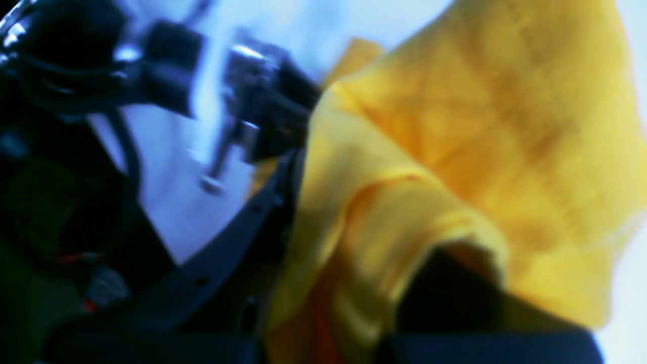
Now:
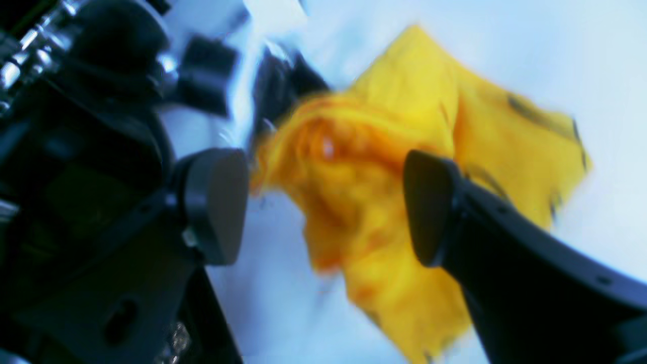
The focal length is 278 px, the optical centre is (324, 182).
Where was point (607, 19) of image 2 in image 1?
out of view
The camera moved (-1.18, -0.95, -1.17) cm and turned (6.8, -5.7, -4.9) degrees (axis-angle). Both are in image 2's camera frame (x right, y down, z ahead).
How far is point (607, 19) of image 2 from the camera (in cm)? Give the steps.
Same point in image 1: out of view, so can't triangulate
Depth by eye ≈ 21.9 cm
